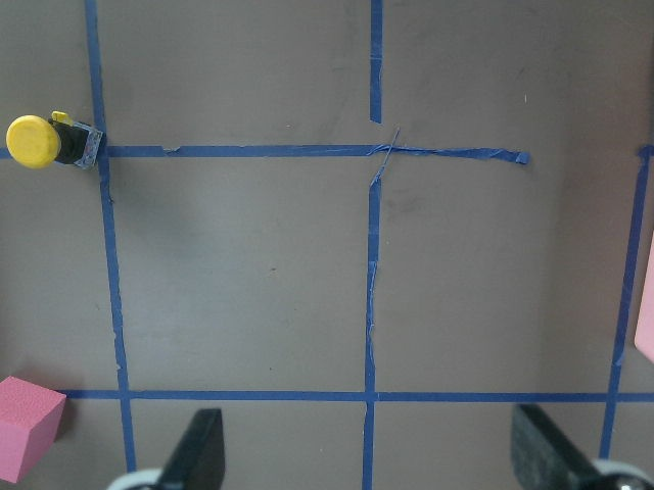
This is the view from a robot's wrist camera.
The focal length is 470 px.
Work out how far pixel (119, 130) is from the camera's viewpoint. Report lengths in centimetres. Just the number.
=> 41.8
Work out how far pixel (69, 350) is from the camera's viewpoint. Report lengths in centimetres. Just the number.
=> 46.1
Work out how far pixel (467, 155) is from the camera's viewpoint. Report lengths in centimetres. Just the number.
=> 41.6
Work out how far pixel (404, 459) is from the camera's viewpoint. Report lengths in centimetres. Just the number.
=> 47.6
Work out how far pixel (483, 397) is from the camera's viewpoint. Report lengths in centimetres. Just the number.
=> 46.1
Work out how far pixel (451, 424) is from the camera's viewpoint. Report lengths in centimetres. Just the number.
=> 46.7
